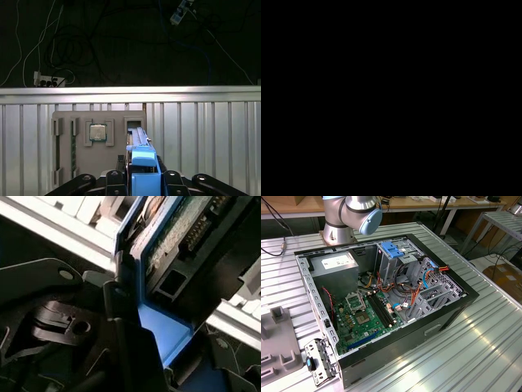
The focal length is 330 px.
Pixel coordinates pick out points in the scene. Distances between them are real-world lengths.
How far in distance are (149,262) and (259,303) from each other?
294 mm

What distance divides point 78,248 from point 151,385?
1.010ft

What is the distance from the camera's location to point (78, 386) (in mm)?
79

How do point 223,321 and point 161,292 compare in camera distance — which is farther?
point 223,321

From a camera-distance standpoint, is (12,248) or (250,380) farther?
(12,248)

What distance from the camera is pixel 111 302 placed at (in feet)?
0.354

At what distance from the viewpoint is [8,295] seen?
8.9cm

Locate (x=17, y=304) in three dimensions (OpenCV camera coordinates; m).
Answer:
(-0.031, 0.003, 0.089)

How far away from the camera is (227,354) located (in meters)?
0.123

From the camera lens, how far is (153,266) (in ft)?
0.454

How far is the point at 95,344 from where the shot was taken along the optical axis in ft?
0.331

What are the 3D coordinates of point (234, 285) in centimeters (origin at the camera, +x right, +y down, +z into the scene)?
(3.8, -0.3, 12.1)

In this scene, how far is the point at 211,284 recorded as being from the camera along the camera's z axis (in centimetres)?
12.2

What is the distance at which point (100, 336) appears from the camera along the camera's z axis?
0.101 meters

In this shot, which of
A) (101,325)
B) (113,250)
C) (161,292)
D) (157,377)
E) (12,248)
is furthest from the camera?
(12,248)

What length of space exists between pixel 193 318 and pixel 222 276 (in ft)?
0.065

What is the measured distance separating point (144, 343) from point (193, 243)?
45 mm

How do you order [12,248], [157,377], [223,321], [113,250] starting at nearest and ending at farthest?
[157,377], [113,250], [223,321], [12,248]

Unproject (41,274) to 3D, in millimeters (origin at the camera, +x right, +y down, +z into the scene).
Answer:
(-28, -6, 104)

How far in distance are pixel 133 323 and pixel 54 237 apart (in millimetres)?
288

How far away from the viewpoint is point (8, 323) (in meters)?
0.091

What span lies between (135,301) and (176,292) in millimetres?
17

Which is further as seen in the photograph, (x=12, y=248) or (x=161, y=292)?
(x=12, y=248)
